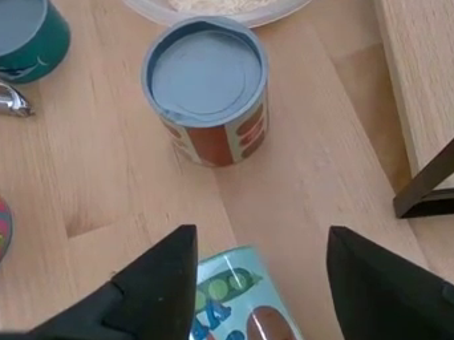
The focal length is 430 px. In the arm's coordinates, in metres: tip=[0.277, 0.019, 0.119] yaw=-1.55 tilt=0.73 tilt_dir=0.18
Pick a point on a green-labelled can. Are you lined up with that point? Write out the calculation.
Green-labelled can: pixel (247, 334)
Spot straight below the gripper: (278, 287)
Error right in the picture ≈ -0.012 m
Error up in the picture ≈ -0.019 m
Picture right, in the arm's axes = (cos(yaw), sin(yaw)) = (cos(-1.55), sin(-1.55)) = (0.021, -1.000)
Picture up, in the arm's axes = (-sin(yaw), cos(yaw)) = (1.000, 0.021)
Move = error right × picture right + error up × picture up = -0.012 × (0.021, -1.000) + (-0.019) × (1.000, 0.021) = (-0.019, 0.012) m
Target = tip + move = (0.277, 0.019) + (-0.019, 0.012) = (0.258, 0.031) m
Length of the move = √((-0.019)² + 0.012²) = 0.022 m
Lined up (within 0.02 m)? 0.022 ≥ 0.02, so no
